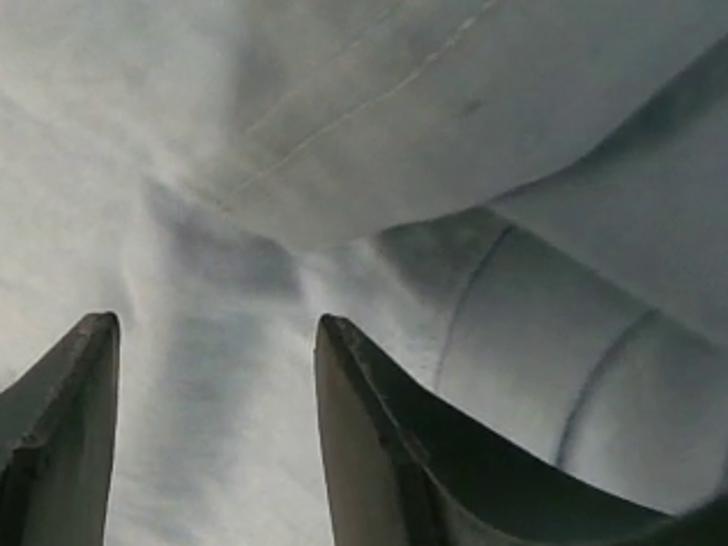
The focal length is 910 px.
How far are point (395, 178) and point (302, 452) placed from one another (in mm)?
85

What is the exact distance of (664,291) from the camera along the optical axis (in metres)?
0.124

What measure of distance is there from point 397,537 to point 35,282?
15.4 centimetres

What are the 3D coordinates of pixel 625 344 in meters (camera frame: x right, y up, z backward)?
(0.039, -0.011, -0.145)

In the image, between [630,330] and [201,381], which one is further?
[201,381]

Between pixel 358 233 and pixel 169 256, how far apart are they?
0.054 metres

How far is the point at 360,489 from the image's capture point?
0.349 feet

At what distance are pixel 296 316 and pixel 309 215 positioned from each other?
0.037 metres

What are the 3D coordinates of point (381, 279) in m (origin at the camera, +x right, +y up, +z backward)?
(0.003, -0.001, -0.160)

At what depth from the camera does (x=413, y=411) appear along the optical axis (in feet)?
0.337

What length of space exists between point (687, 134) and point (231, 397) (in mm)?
114

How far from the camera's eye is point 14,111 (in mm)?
185

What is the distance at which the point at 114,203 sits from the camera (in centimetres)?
18.4

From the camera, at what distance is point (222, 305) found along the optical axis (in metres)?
0.181

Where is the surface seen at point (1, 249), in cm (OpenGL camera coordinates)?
(-9.0, 0.5, -21.4)

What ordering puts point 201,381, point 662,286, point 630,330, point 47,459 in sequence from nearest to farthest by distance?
point 47,459, point 662,286, point 630,330, point 201,381

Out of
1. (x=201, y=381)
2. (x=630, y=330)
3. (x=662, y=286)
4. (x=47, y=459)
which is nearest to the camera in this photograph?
(x=47, y=459)

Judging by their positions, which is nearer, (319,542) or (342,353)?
(342,353)

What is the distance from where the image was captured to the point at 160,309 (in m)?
0.193

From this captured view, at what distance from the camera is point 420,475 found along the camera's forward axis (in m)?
0.085

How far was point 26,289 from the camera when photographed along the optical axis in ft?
0.709

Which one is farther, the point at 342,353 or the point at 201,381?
the point at 201,381
